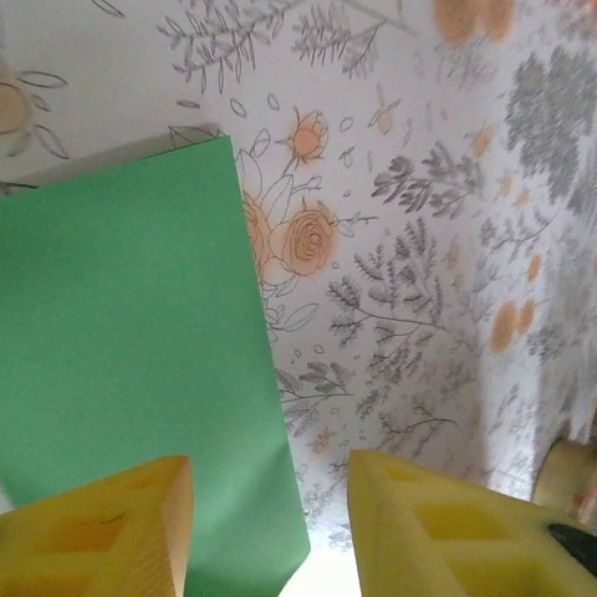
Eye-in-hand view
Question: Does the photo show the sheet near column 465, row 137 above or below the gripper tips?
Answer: above

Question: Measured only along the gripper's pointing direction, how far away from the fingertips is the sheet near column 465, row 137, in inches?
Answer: about 7.8 inches

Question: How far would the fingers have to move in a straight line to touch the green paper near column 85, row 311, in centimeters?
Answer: about 7.4 centimeters

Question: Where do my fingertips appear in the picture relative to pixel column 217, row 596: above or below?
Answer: above

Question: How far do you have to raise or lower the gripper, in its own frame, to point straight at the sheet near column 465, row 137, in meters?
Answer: up: 0.038 meters

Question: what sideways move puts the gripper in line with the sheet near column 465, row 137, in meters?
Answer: right: 0.105 meters

